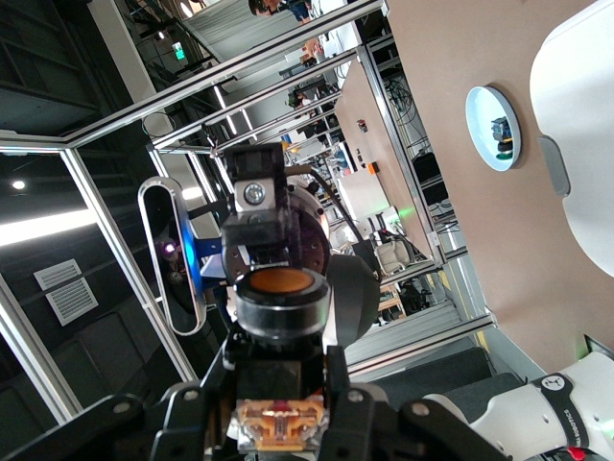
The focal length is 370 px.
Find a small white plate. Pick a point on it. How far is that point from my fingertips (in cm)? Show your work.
Where the fingertips would meet: at (284, 367), depth: about 16.4 cm
Small white plate: at (486, 105), depth: about 74.5 cm
Ahead = object depth - fingertip depth = 74.5 - 16.4 = 58.1 cm
Right of the fingertips: about 36.9 cm
Down from the fingertips: about -31.6 cm
Total distance = sqrt(ahead^2 + right^2 + down^2) = sqrt(58.1^2 + 36.9^2 + (-31.6)^2) = 75.7 cm
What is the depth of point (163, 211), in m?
0.277
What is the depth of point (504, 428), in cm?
65.6
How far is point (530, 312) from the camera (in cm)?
99.5
